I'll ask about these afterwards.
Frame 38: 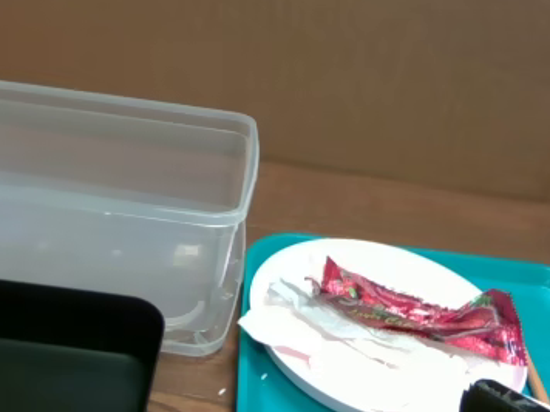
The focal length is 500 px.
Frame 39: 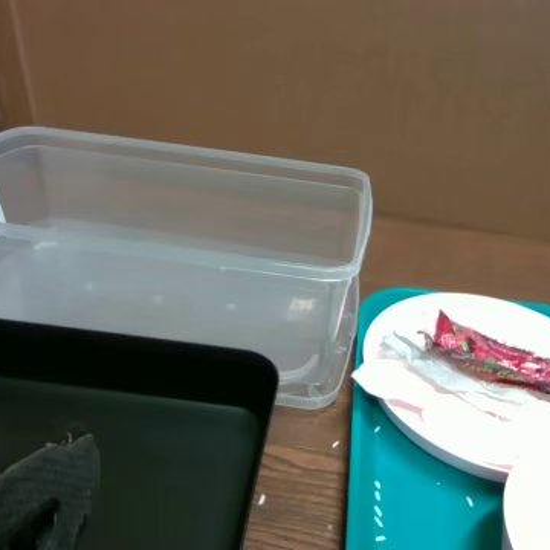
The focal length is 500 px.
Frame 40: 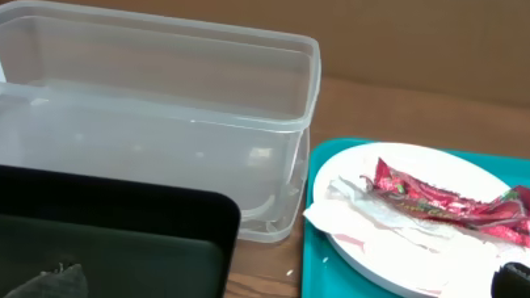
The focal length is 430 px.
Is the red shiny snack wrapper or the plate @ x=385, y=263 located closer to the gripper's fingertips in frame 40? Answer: the plate
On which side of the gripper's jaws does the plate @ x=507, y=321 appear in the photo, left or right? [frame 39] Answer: right
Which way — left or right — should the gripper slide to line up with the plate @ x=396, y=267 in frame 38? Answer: right
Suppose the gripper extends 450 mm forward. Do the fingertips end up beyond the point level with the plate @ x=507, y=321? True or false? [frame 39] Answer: true
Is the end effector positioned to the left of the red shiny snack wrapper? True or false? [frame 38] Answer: true
